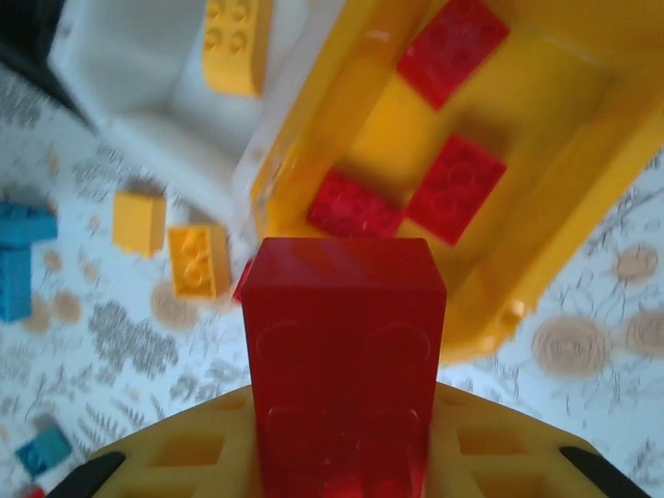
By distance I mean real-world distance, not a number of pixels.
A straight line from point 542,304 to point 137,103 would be 0.263 m long.
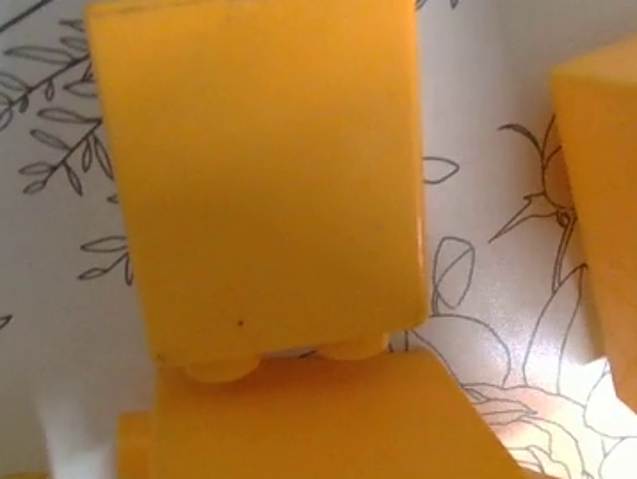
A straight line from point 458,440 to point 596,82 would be 0.041 m long.
